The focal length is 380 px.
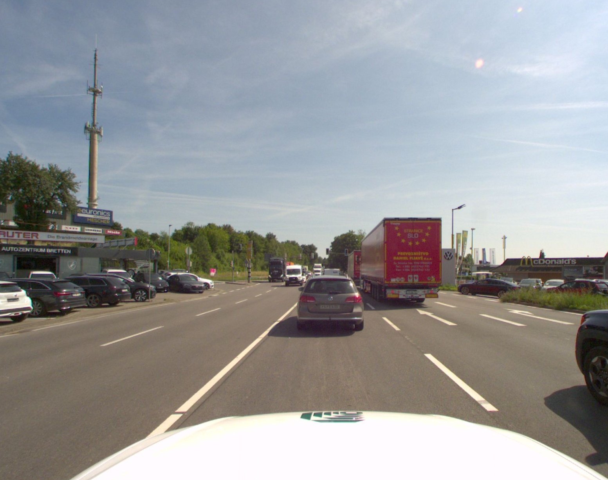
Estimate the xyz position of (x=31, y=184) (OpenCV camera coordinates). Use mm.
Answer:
(-34771, -6854, 51780)

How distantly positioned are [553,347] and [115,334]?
10.5 meters

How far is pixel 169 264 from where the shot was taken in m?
66.1

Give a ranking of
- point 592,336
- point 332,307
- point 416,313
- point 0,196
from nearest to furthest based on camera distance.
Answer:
point 592,336 → point 332,307 → point 416,313 → point 0,196

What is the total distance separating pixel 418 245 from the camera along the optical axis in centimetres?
1655

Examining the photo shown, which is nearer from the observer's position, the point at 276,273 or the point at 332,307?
the point at 332,307

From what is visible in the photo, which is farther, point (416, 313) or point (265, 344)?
point (416, 313)

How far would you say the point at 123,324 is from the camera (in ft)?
40.8

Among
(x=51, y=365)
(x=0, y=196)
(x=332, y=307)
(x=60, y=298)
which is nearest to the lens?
(x=51, y=365)

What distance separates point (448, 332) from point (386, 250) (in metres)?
7.80

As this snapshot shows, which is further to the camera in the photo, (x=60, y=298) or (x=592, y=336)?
(x=60, y=298)

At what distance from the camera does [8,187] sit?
162 ft

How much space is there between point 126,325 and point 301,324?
19.7 ft

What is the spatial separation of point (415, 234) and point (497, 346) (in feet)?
31.5

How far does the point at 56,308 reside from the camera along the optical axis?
14.9 meters

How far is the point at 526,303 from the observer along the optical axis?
16.7 meters

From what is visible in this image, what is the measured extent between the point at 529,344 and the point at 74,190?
209 feet

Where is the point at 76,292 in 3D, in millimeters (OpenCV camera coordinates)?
(-9222, 2143, 15993)

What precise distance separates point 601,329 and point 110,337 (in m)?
10.2

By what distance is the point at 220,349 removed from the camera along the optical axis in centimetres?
758

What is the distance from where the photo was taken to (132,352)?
770 centimetres

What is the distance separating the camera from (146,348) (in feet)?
26.2

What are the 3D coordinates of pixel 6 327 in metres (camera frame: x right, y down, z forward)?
(-8.71, 2.59, 11.60)
